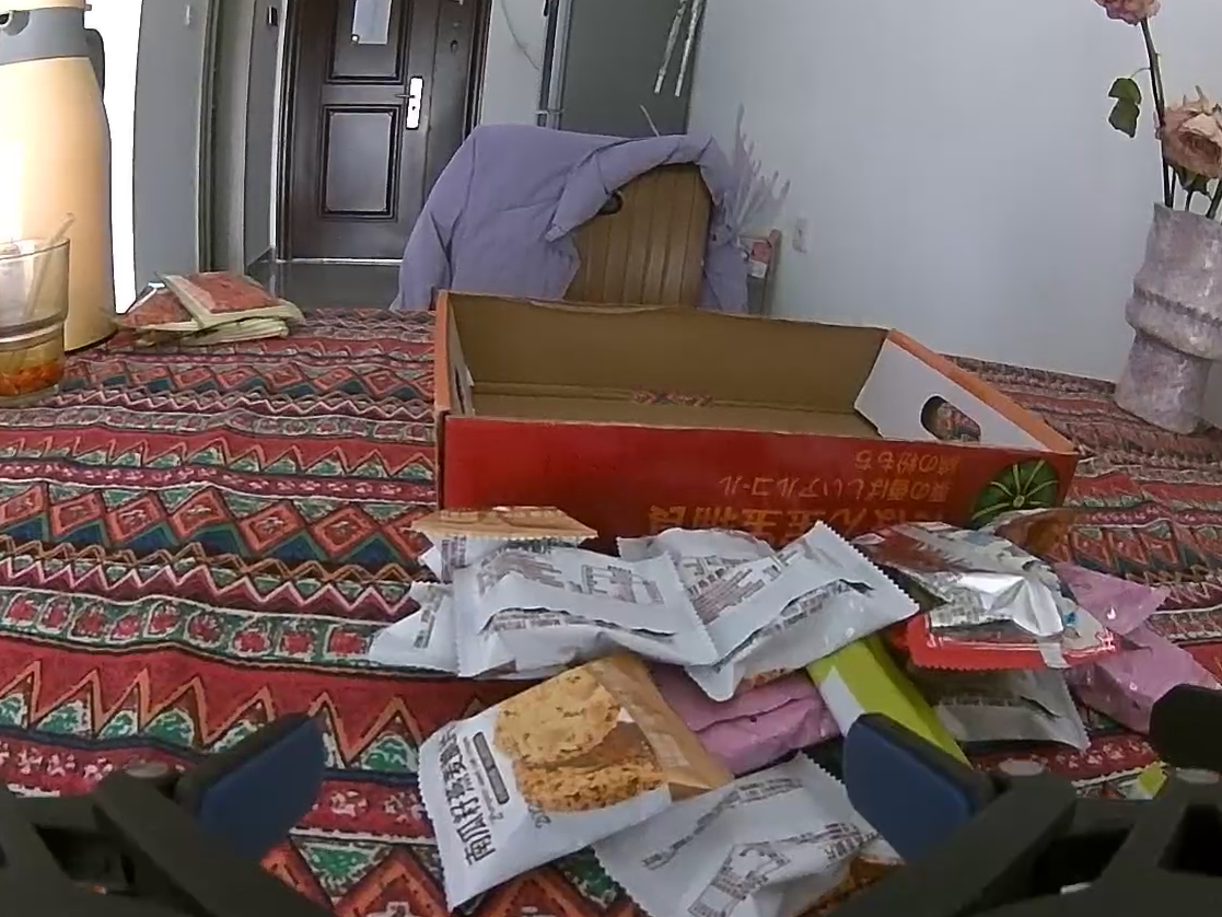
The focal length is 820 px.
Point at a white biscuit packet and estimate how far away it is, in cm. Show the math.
Pixel: (524, 608)
Edge pixels: (454, 615), (690, 602)
Span in the image = sqrt((690 - 454)**2 + (615 - 602)**2) = 236 px
Physical span ~ 7.9 cm
Depth = focal length * physical span / span in the image = 820 * 7.9 / 236 = 27.4 cm
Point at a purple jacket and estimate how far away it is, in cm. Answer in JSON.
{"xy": [499, 218], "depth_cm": 121.2}
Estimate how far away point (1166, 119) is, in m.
0.528
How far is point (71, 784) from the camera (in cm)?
20.6
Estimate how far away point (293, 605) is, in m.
0.308
